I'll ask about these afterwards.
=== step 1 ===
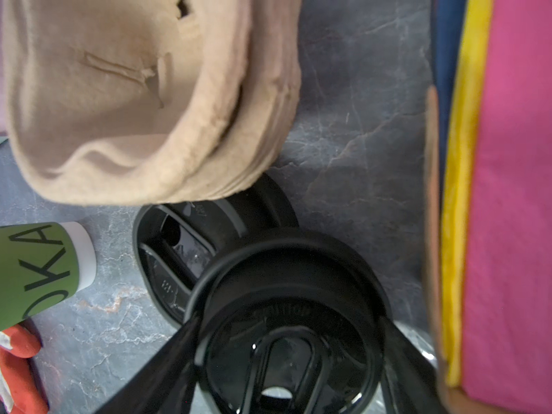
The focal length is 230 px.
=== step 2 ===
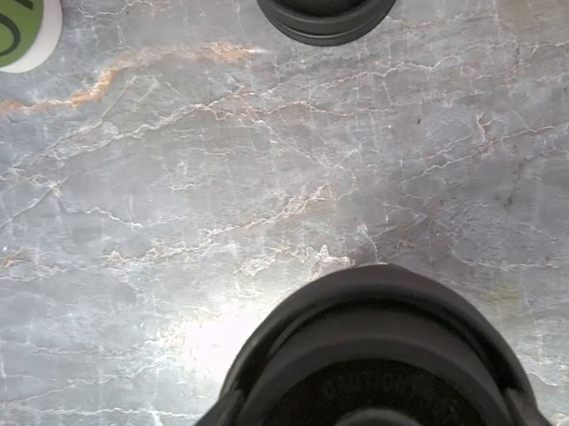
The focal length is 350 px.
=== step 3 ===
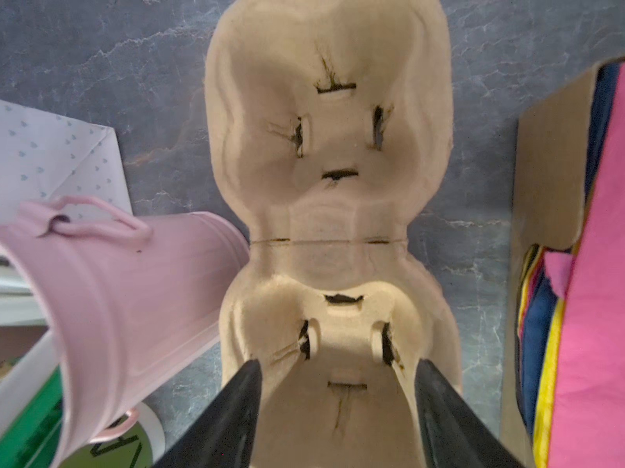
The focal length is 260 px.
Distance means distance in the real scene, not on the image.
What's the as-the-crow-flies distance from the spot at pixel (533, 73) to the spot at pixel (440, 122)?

Around 88 mm.

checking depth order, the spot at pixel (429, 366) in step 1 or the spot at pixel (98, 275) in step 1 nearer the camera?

The spot at pixel (429, 366) in step 1.

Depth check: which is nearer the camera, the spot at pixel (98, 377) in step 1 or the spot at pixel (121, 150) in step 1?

The spot at pixel (121, 150) in step 1.

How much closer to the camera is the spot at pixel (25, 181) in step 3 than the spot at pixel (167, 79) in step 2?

64 mm.

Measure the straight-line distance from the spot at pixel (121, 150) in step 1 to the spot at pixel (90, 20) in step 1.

Around 66 mm.

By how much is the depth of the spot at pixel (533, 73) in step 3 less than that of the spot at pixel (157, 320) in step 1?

57 mm.

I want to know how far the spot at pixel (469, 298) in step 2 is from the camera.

Around 182 mm.

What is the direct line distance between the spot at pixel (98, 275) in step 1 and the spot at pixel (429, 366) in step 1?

Around 260 mm.

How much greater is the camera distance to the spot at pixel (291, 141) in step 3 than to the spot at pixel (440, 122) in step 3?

Around 50 mm.

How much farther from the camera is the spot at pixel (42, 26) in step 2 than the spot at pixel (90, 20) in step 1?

147 mm.

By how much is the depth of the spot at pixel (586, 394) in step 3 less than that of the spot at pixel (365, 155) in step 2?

100 mm.

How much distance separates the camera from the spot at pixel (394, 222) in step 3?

Around 106 mm.

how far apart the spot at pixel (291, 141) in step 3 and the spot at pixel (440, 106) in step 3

Around 80 mm.

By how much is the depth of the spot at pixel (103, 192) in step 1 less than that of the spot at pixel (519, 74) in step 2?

110 mm.

